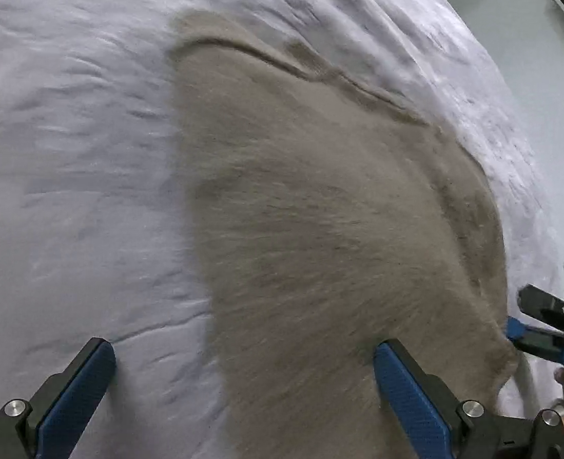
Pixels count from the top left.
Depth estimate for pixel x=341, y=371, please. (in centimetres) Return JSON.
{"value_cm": 11.5}

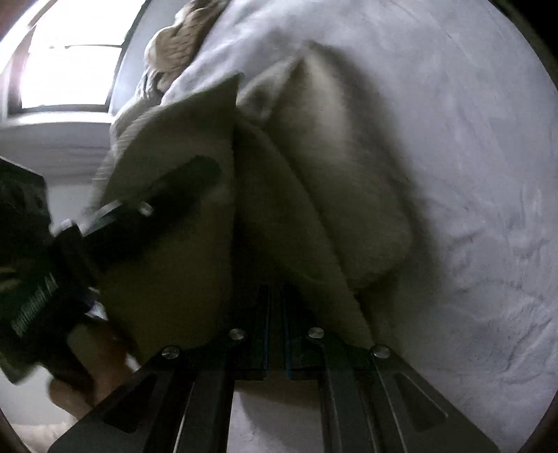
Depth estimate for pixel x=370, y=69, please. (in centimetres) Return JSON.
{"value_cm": 9.0}

